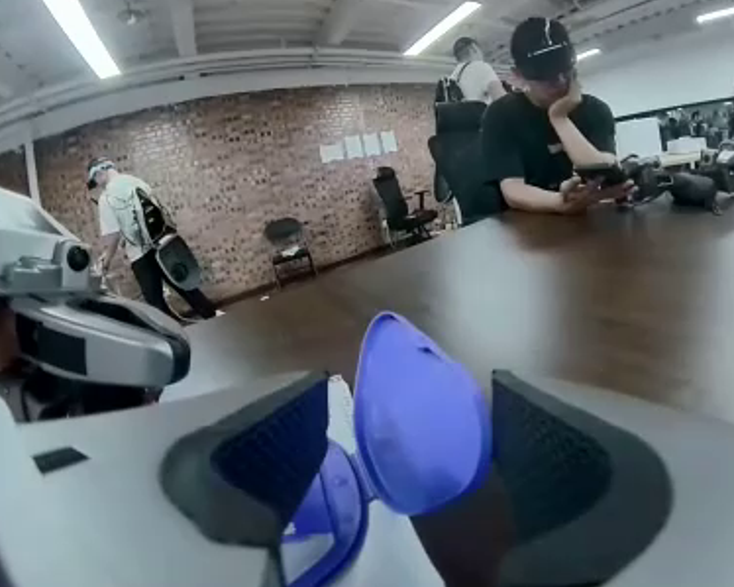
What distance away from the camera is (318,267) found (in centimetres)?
382.4

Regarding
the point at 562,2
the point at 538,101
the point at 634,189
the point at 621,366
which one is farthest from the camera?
the point at 562,2

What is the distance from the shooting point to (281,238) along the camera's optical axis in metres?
3.463

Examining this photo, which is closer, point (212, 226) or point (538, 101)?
point (538, 101)

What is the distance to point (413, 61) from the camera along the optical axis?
11.021 feet

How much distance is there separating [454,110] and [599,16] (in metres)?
3.774

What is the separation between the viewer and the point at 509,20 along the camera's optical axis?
2609mm

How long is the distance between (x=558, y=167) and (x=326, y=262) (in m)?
3.300

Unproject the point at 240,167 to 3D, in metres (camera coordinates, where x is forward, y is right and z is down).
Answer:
(3.137, -1.514, -1.404)

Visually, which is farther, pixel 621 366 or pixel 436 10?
pixel 436 10

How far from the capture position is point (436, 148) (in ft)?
4.039

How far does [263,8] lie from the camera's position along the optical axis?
209.4cm

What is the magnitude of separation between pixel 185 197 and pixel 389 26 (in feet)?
10.776

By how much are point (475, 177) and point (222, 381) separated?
1.292 metres

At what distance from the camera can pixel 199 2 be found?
1751 millimetres

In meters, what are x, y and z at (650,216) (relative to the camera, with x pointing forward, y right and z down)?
(0.387, 0.517, -0.115)

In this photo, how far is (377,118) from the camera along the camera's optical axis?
12.072ft

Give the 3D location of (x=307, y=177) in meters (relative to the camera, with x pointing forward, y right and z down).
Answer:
(3.492, -0.777, -1.423)

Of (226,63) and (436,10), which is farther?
(226,63)

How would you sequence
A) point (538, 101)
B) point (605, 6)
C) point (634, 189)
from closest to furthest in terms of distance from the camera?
point (634, 189), point (538, 101), point (605, 6)

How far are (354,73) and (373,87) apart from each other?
370 mm

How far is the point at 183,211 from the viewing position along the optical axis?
299.6 centimetres

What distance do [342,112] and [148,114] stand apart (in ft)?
7.848
